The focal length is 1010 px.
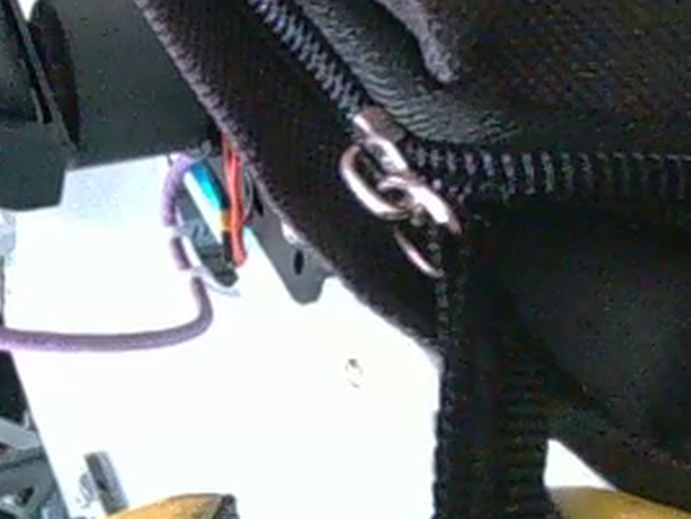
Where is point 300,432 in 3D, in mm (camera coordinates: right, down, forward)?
(-17, 65, 394)

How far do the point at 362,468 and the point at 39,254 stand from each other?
1.565ft

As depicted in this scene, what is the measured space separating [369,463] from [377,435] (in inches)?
0.59

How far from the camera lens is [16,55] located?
1.027 ft

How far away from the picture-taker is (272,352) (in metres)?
0.401

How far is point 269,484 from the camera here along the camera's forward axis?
0.434 meters

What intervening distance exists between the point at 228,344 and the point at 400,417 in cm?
14.3

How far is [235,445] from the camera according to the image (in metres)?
0.460

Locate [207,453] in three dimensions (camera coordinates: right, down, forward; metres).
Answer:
(-0.066, 0.092, 0.501)

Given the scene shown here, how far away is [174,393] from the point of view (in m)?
0.529

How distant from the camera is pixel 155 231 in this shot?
1.650ft

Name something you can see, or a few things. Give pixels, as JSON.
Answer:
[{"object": "metal slider", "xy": [393, 192]}, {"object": "black webbing strap", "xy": [491, 512]}]

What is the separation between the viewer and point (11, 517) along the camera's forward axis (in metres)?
3.788

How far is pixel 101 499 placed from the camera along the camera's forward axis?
0.678 metres
